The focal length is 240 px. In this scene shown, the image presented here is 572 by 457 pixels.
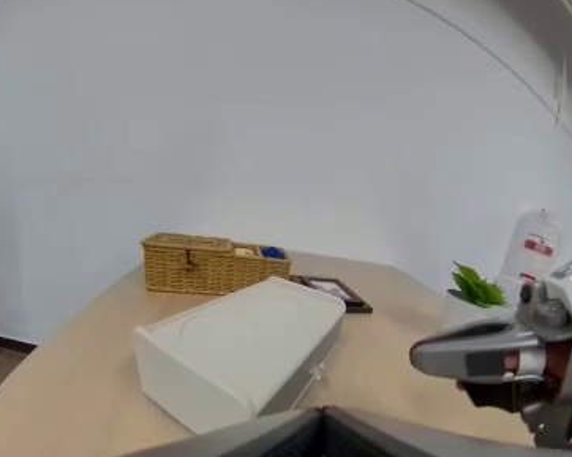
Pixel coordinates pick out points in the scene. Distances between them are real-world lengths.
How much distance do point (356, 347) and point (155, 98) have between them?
1129 mm

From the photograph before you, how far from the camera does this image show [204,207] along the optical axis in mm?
991

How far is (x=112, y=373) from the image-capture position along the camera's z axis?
21.7cm

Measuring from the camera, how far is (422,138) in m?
1.042

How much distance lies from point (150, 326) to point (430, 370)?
26.1cm

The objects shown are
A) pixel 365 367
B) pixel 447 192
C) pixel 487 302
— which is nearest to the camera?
pixel 365 367

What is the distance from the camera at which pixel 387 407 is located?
0.216m

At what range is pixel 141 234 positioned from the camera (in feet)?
3.187

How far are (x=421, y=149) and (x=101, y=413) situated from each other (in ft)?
4.364

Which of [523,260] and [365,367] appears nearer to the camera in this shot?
[365,367]

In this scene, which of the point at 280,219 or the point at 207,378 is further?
the point at 280,219

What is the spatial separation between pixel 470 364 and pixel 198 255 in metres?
0.462

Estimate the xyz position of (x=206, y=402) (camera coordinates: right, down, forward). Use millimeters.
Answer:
(-67, 131, 150)

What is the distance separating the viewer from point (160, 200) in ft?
3.171

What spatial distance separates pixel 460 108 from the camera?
104.0 cm

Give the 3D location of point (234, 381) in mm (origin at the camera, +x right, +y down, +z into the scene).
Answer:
(-43, 115, 157)

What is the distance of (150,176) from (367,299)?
37.09 inches

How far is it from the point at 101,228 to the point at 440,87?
1681mm

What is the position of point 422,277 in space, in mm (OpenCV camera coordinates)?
(724, 232, 1121)

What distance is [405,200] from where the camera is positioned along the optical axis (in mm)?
1069

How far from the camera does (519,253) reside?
1.068 meters

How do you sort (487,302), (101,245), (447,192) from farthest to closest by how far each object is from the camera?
1. (447,192)
2. (101,245)
3. (487,302)

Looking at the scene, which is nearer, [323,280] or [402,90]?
[323,280]
